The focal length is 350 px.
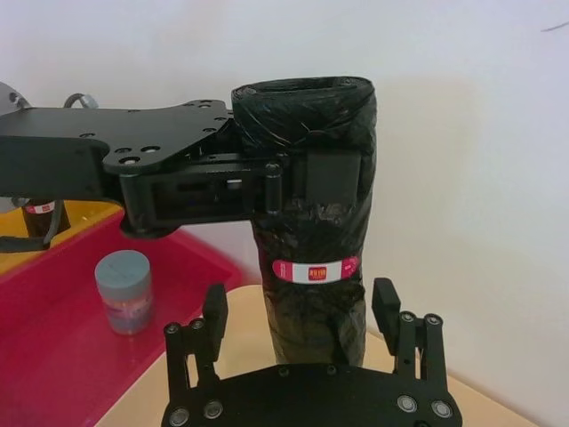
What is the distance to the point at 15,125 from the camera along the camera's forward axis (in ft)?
0.38

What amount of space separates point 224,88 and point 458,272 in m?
0.24

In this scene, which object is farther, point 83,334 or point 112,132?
point 83,334

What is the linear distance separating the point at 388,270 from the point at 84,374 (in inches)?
11.75

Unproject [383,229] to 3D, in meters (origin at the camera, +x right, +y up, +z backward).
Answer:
(0.079, -0.013, -0.283)

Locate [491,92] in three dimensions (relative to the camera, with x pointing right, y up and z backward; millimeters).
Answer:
(117, 70, -198)

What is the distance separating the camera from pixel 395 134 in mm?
241

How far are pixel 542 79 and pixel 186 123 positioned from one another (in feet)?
0.61

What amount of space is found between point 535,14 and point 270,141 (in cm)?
16.5

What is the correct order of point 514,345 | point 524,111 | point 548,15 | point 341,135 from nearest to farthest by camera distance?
point 341,135 < point 548,15 < point 524,111 < point 514,345

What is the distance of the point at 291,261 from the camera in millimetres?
123

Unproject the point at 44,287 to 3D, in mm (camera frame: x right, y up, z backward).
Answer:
(-246, -76, -353)

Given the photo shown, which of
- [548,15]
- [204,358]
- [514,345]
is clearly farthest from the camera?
[514,345]

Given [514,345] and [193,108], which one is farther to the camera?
[514,345]

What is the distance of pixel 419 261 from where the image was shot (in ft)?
0.92

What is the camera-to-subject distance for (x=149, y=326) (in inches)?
14.63

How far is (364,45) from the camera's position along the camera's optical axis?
0.23 meters

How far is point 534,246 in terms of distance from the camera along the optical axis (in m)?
0.23

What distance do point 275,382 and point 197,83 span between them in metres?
0.28

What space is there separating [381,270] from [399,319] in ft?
0.54

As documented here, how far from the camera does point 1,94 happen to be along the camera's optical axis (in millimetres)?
133

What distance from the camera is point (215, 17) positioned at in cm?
27.6

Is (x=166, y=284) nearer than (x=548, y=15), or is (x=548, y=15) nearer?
(x=548, y=15)
